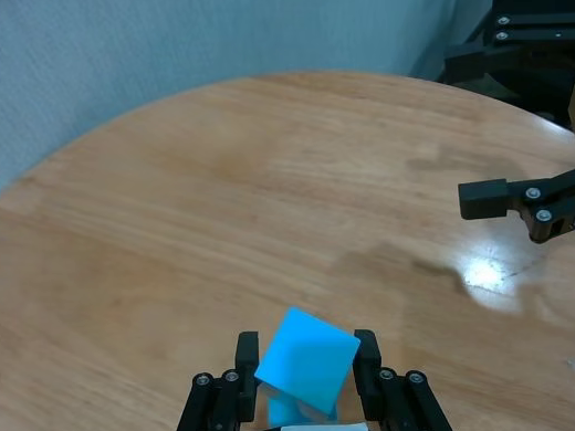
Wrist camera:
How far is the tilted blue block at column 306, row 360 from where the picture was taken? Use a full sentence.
Along the camera's viewing axis, the tilted blue block at column 306, row 360 is 14.6 centimeters out.
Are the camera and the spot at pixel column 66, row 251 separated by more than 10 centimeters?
yep
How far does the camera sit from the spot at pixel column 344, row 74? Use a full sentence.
From where the picture was taken, the spot at pixel column 344, row 74 is about 39.1 centimeters away.
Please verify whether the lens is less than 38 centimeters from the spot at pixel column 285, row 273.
yep
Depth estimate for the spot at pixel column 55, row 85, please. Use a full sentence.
In this image, the depth of the spot at pixel column 55, row 85 is roughly 34.5 centimeters.
